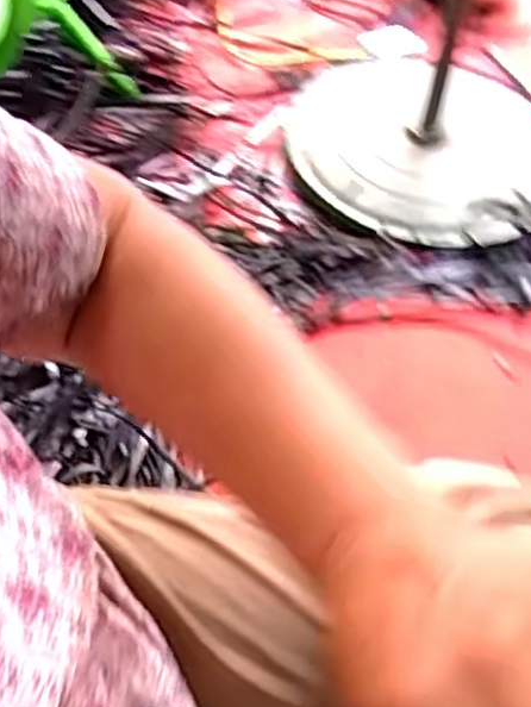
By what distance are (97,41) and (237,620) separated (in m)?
1.159

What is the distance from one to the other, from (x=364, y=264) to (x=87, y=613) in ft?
3.184

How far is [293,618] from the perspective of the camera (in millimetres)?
425

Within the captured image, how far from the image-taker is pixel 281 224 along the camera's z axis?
1217mm

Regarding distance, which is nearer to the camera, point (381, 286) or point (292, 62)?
point (381, 286)

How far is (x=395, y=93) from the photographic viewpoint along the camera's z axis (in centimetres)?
138.4

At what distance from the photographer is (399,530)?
0.258 meters

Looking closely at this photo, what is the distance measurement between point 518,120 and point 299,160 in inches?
16.79

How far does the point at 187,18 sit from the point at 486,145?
0.632m

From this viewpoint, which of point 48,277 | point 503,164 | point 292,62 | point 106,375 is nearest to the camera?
point 48,277

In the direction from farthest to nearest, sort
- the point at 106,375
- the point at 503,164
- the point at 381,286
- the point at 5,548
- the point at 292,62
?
the point at 292,62
the point at 503,164
the point at 381,286
the point at 106,375
the point at 5,548

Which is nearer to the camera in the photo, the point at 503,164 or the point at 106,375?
the point at 106,375

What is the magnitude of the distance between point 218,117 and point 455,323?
55.9 cm

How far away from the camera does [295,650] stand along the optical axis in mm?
420

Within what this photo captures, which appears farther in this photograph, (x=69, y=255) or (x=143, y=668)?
(x=143, y=668)

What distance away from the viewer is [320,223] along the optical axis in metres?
1.220

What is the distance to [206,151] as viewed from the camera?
4.310 feet

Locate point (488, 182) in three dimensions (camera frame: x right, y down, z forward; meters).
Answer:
(0.348, -0.268, 1.267)

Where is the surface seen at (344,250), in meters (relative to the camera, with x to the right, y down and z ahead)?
(0.116, -0.153, 1.188)

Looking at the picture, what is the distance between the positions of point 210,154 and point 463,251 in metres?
0.439

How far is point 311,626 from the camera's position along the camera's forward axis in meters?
0.425

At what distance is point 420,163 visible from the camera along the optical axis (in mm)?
1279

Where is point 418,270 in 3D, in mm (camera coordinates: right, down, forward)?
(225, -123, 1193)
